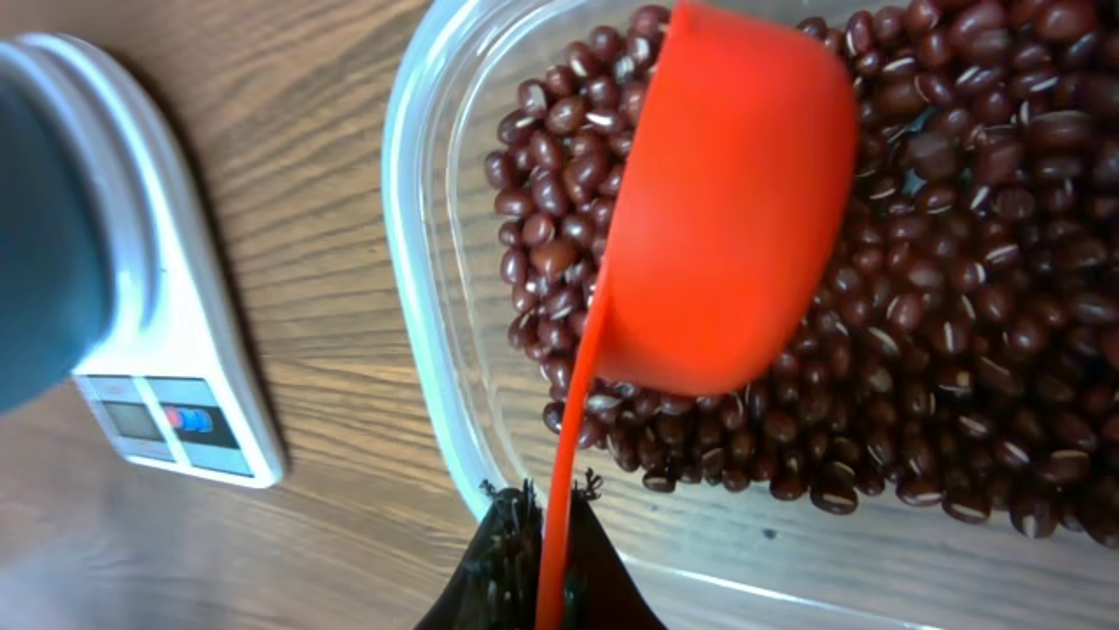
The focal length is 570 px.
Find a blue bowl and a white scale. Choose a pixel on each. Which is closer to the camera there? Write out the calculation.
Blue bowl: pixel (56, 289), depth ≈ 21.1 cm
White scale: pixel (168, 384), depth ≈ 27.5 cm
Comparison: 21.1 < 27.5
Closer to the camera: blue bowl
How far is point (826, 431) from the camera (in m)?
0.111
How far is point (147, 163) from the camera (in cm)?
22.9
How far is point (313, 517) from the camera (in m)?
0.284
